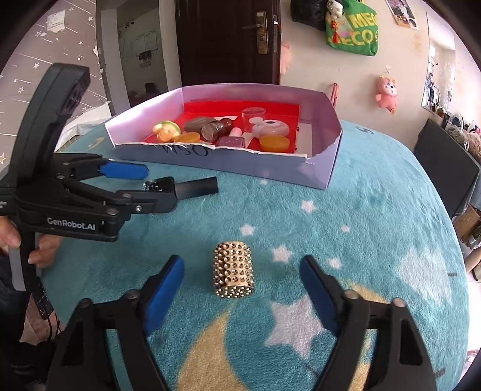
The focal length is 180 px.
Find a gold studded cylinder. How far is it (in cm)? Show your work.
Location: (233, 261)
Edge pixels: (213, 271), (252, 267)
Size in the image = √((252 − 213)² + (271 − 267)²) = 39 px
Actual size ≈ 2.4 cm
Depth = focal length × actual size / size in the image = 180 × 2.4 / 39 = 11.1 cm
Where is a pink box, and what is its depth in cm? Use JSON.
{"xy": [309, 167], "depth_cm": 15.9}
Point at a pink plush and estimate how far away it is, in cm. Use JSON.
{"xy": [286, 56], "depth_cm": 83.3}
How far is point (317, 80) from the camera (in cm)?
91.1
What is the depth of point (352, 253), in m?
0.127
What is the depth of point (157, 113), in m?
0.304
